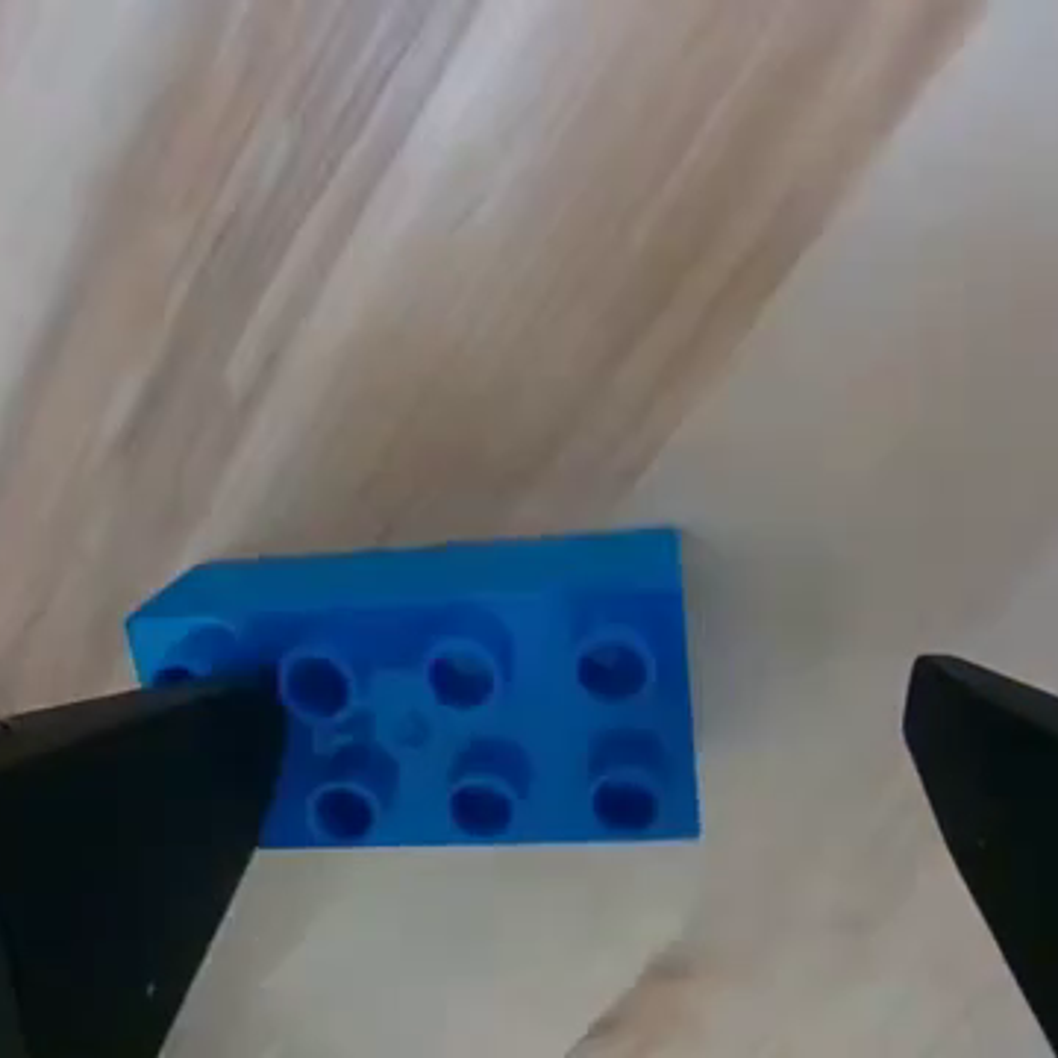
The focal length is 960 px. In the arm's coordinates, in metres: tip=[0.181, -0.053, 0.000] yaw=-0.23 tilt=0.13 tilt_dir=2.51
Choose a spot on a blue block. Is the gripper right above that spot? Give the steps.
Blue block: at (477, 662)
Where the gripper would land: (591, 703)
Offset right in the image ≈ -0.013 m
Offset up in the image ≈ 0.005 m
Image right, in the arm's axes = (cos(yaw), sin(yaw)) = (cos(-0.23), sin(-0.23)) = (0.974, -0.228)
Image up, in the arm's axes = (-sin(yaw), cos(yaw)) = (0.228, 0.974)
Move = offset right · image right + offset up · image up = -0.013 · (0.974, -0.228) + 0.005 · (0.228, 0.974) = (-0.012, 0.008) m
New position = tip + move = (0.181, -0.053) + (-0.012, 0.008) = (0.169, -0.045) m
Length of the move = √((-0.012)² + 0.008²) = 0.014 m
Lined up (within 0.02 m)? 0.014 < 0.02, so yes
